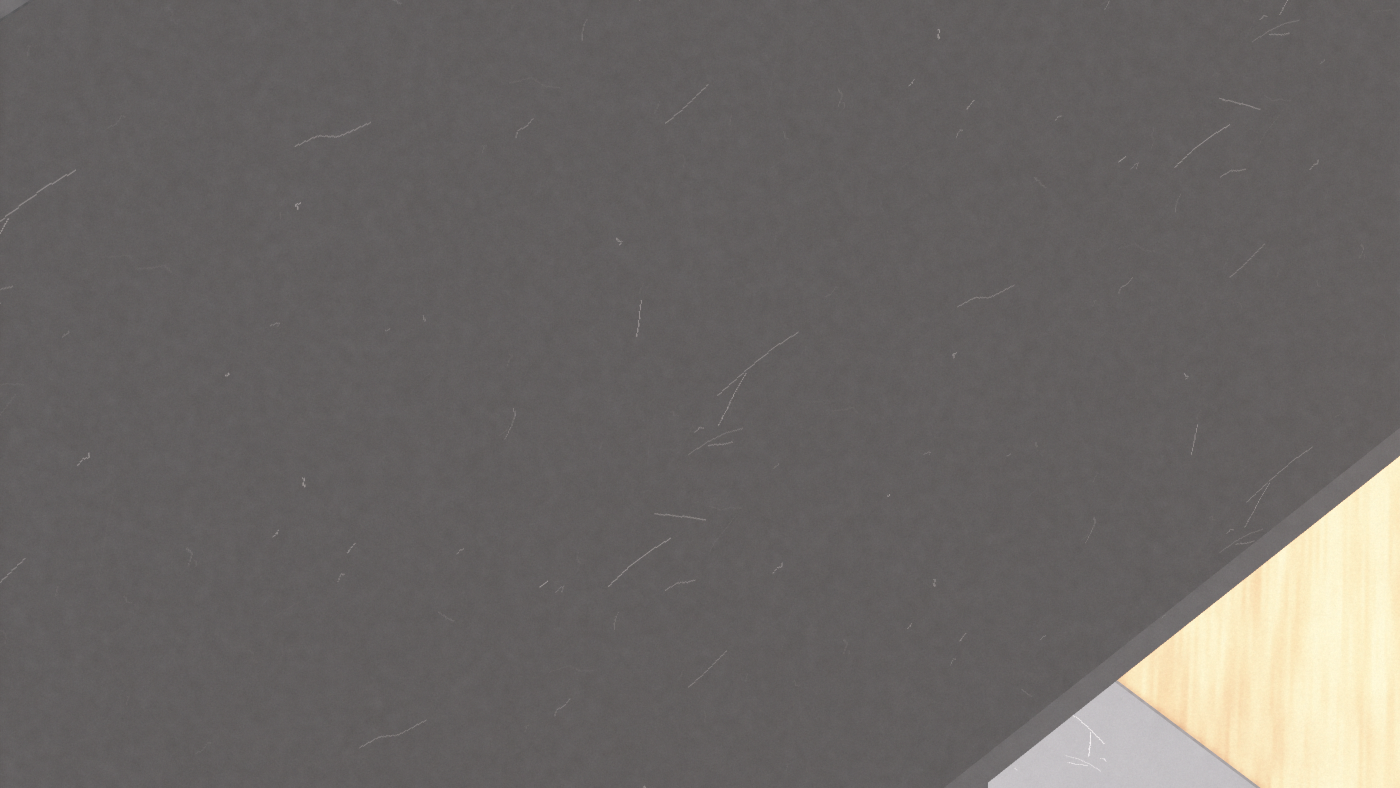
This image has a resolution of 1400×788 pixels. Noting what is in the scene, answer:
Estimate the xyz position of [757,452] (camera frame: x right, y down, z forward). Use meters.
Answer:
(0.011, 0.011, 1.086)

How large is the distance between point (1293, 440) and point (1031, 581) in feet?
0.274

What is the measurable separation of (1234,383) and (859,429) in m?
0.131

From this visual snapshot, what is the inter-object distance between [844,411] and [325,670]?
0.431 ft

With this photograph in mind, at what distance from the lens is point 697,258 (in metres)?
1.035

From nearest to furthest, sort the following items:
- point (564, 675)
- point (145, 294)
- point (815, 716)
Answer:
point (145, 294)
point (564, 675)
point (815, 716)

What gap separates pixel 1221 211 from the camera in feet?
3.828

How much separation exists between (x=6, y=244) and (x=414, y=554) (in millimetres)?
151

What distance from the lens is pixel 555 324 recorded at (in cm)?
101.3

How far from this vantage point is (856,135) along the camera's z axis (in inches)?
41.37

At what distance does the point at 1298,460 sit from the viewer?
1.254m

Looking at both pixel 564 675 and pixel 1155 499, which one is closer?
pixel 564 675

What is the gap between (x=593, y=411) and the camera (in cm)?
103.7

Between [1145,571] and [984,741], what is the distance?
0.165ft

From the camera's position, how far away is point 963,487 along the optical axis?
1.152 meters

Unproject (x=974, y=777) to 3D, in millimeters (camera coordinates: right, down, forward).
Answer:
(58, 80, 1225)

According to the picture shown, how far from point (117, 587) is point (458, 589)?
0.305 ft

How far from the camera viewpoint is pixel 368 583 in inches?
39.95

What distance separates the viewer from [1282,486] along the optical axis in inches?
49.40

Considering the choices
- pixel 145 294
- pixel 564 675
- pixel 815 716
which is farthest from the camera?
pixel 815 716

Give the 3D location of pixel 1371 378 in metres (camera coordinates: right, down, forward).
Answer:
(0.145, -0.003, 1.258)

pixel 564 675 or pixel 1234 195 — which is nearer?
pixel 564 675
